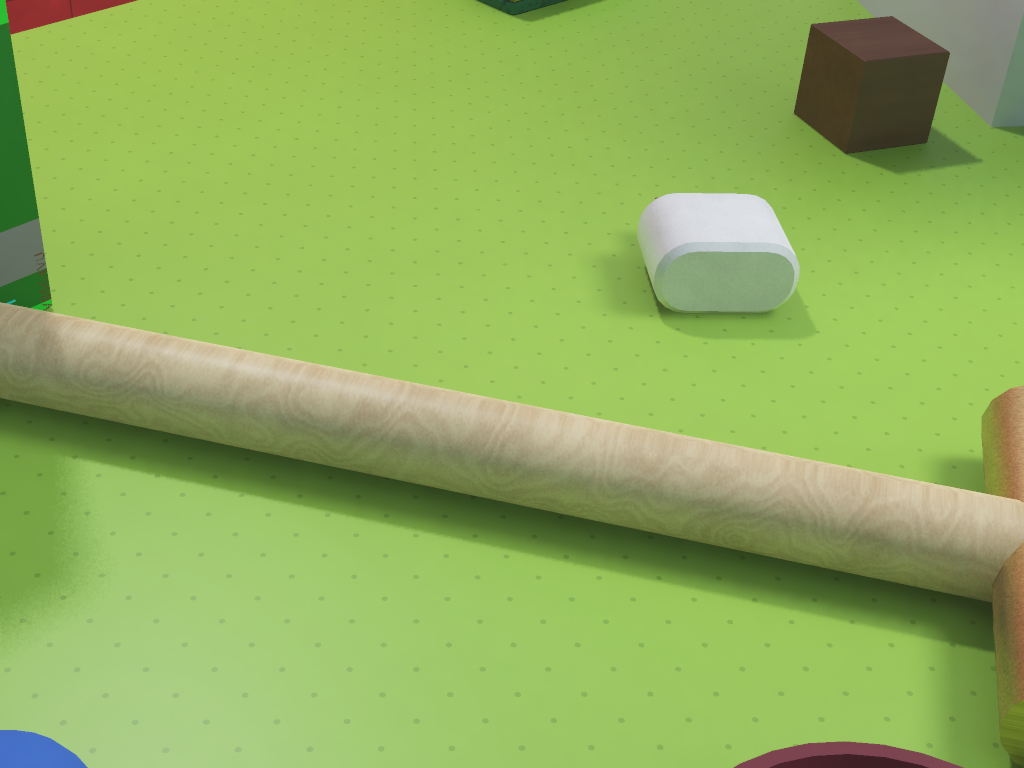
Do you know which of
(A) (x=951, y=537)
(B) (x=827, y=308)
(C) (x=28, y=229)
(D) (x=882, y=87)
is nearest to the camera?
(A) (x=951, y=537)

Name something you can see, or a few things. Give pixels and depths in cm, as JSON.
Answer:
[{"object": "plug", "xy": [717, 253], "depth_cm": 41.6}]

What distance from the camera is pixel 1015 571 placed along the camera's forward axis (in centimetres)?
31.0

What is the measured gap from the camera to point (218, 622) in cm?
31.1

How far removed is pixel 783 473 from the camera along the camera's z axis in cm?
32.7

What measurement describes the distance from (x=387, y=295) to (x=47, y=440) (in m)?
0.115

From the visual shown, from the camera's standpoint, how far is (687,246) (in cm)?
41.5

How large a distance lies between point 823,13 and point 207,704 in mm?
487

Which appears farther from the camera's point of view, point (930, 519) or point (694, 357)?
point (694, 357)

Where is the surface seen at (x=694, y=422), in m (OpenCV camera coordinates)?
(0.051, 0.011, 0.384)

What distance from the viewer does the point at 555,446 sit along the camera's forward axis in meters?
0.333

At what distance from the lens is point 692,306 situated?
426mm

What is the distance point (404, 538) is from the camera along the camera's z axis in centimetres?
33.8

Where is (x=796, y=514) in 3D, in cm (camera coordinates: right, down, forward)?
(6.7, 3.1, 32.3)

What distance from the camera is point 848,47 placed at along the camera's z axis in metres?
0.518

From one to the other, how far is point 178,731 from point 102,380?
104mm

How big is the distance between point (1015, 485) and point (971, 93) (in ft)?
0.949
